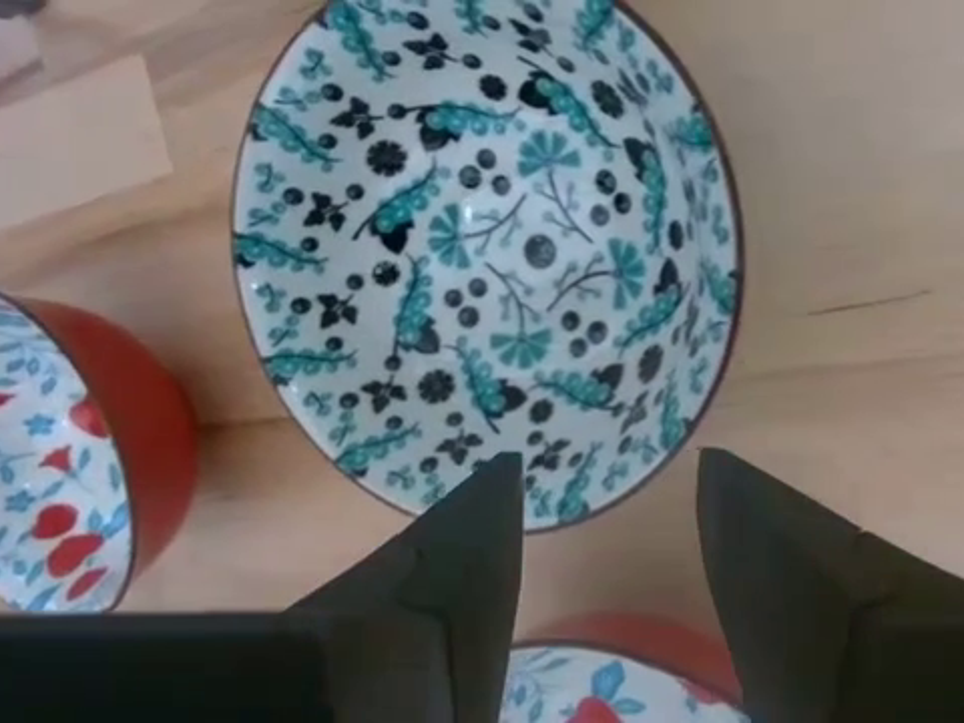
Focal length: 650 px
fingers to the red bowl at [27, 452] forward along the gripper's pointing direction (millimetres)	134
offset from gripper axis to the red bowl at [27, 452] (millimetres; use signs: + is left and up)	[222, -68]
